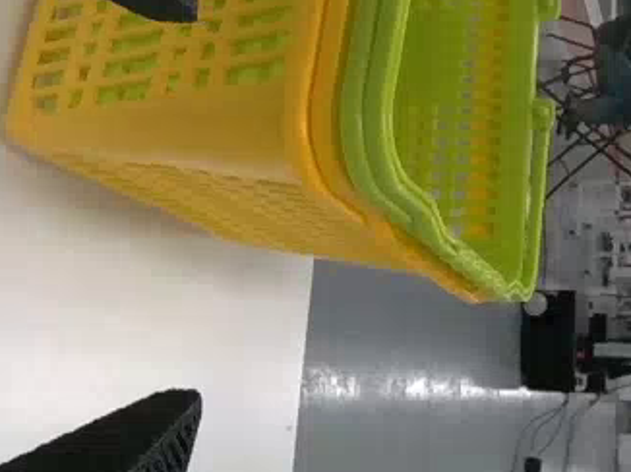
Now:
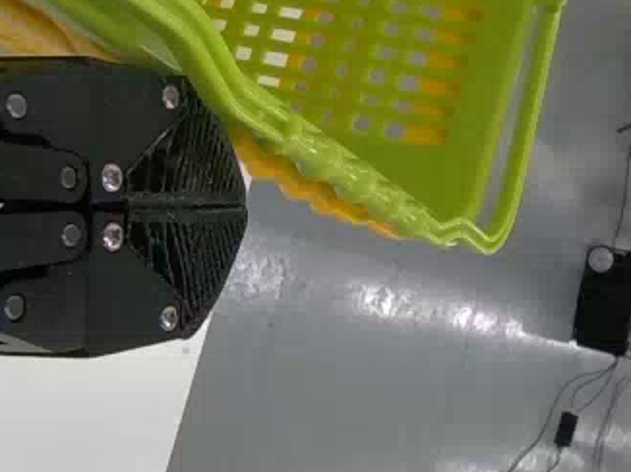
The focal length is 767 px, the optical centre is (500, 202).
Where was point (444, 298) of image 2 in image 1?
[401, 369]
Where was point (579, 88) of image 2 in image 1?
hidden
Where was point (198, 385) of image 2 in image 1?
out of view
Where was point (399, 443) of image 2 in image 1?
out of view
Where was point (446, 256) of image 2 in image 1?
[396, 327]
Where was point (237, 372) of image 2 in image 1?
out of view
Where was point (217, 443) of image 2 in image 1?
out of view
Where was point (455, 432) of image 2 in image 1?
out of view
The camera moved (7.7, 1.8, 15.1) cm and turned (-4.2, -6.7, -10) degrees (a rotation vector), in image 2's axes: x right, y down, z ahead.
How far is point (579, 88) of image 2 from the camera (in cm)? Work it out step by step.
In image 1: hidden, so can't triangulate
Depth by eye ≈ 366.1 cm
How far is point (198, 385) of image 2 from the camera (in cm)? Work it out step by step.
In image 1: out of view, so can't triangulate
Depth by eye ≈ 155.0 cm
